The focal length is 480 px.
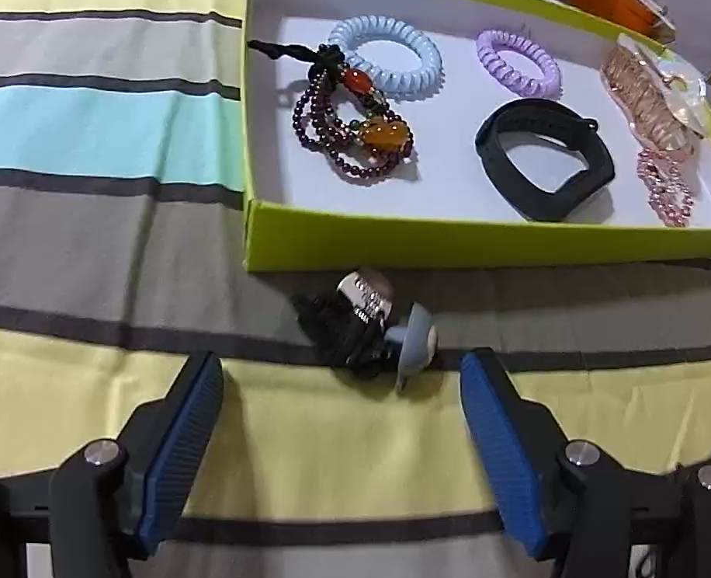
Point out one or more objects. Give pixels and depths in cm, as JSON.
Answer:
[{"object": "striped cloth", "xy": [36, 196], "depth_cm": 13.4}]

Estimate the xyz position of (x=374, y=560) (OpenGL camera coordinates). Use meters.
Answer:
(0.006, -0.075, -0.116)

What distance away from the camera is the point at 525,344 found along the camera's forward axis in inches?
6.16

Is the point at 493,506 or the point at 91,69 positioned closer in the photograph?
the point at 493,506

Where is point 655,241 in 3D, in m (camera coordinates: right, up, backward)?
(0.121, 0.015, -0.164)

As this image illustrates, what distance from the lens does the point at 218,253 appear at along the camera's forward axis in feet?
0.466

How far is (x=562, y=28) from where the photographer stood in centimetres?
23.4

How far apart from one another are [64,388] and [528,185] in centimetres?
16.9

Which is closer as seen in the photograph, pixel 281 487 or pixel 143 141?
pixel 281 487

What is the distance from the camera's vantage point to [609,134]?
225 millimetres

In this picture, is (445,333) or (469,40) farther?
(469,40)

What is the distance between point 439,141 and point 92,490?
0.169 metres

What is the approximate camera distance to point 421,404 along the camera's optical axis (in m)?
0.139

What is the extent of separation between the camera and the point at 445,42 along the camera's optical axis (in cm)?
21.9

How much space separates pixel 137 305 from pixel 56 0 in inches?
7.24

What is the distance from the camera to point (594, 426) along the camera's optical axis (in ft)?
0.489

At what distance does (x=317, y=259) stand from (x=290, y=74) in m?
0.092

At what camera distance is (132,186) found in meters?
0.144
